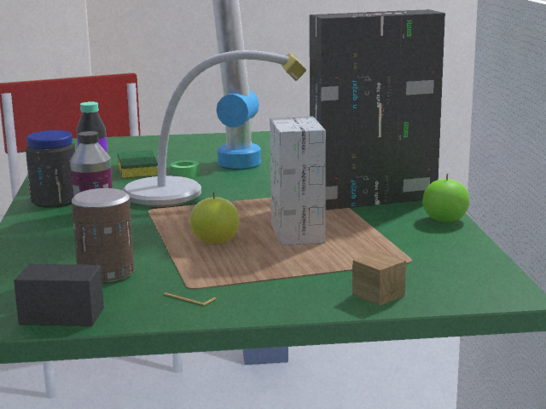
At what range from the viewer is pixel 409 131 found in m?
1.46

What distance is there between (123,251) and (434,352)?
1870 millimetres

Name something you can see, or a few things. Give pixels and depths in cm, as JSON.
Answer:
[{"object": "jar", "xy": [49, 168], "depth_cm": 147.1}]

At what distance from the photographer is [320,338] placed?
1.06 metres

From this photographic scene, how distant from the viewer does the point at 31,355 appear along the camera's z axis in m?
1.03

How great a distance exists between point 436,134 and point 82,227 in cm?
61.2

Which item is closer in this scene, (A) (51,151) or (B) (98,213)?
(B) (98,213)

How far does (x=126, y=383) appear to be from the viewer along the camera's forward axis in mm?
2702

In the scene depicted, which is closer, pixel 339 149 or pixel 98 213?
pixel 98 213

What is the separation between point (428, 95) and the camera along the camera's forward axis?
4.752 feet

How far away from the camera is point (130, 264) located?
3.925ft

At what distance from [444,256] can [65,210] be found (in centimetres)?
61.9

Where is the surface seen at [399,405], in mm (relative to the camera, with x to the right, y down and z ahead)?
(355, 563, 2558)

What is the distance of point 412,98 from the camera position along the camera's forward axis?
1443mm

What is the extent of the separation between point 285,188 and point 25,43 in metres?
3.03

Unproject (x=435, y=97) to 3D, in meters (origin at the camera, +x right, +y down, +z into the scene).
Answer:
(0.259, -0.170, 1.453)

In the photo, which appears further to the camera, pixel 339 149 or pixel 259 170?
pixel 259 170

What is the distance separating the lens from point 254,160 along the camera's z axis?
171.0cm
